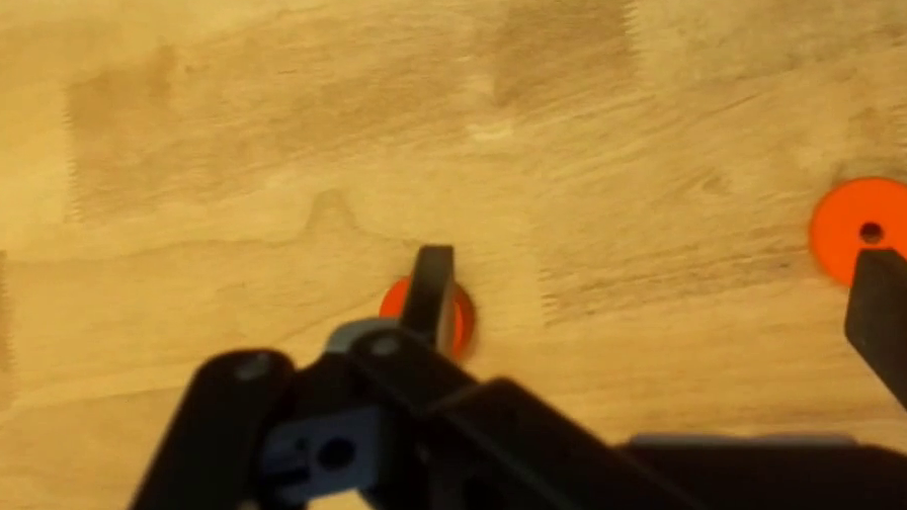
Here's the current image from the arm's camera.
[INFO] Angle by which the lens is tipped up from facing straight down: 22°
